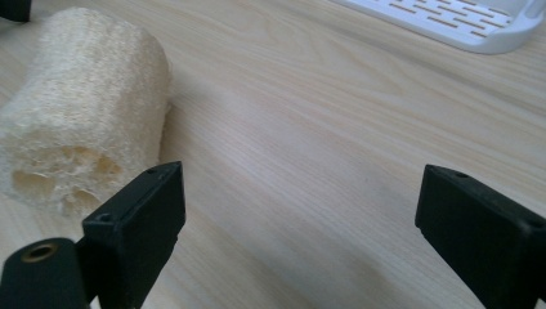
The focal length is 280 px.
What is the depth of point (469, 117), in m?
0.160
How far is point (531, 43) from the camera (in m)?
0.189
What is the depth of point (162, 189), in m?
0.076
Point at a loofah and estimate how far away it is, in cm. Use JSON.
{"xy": [83, 117], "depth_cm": 10.2}
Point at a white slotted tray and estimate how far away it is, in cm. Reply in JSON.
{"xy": [484, 28], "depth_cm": 19.8}
